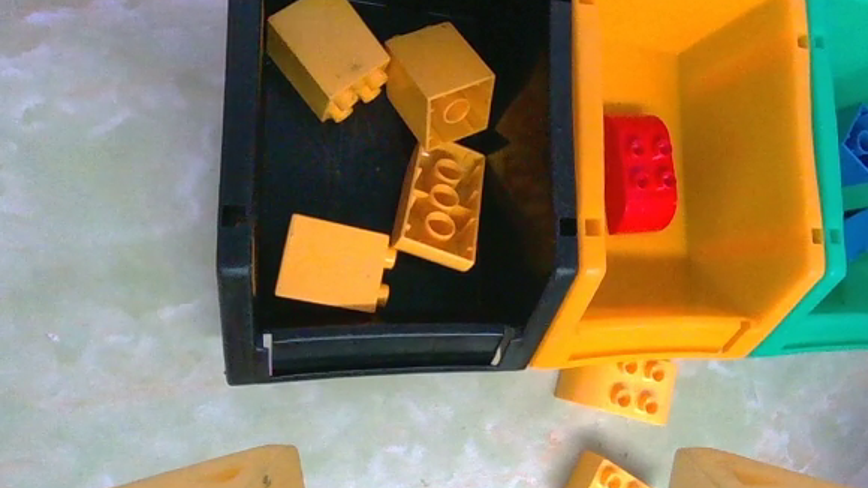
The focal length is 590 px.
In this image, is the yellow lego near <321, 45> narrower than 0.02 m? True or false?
false
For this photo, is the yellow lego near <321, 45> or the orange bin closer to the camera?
the yellow lego
